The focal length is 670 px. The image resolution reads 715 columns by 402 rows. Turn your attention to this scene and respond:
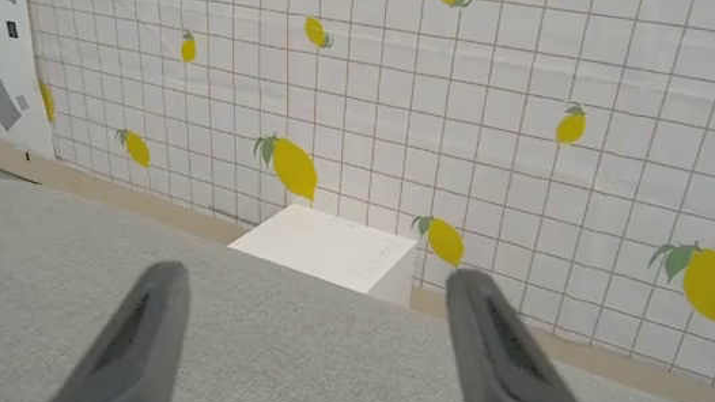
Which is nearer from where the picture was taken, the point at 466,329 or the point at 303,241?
the point at 466,329

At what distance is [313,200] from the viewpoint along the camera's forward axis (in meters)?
1.063

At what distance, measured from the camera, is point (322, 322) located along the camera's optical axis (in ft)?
1.380

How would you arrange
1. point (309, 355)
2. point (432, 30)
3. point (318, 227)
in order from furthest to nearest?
point (318, 227)
point (432, 30)
point (309, 355)

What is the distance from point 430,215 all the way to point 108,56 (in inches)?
25.20

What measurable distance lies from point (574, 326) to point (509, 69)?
35.7 cm

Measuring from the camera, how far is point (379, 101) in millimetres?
947

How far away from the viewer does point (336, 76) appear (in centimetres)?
96.5

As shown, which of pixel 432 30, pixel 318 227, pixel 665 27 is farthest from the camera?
pixel 318 227

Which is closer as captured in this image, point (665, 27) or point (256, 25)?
point (665, 27)

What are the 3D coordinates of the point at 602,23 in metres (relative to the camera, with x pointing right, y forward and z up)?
(0.273, 0.787, 0.198)

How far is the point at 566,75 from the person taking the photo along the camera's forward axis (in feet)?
2.699

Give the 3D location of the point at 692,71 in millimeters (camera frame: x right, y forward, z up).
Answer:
(358, 760, 139)

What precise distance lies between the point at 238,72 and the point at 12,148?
0.672 meters

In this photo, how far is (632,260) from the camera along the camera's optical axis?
2.824 ft

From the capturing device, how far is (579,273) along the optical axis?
0.900 meters

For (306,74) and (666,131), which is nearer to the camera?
(666,131)

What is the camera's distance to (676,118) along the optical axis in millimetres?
783

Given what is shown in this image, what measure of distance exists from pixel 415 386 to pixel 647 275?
23.16 inches

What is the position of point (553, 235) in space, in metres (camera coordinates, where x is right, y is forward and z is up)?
(0.252, 0.898, -0.046)

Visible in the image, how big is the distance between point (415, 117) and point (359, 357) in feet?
1.921

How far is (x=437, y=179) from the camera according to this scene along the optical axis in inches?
37.41

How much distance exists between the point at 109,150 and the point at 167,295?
1.247m
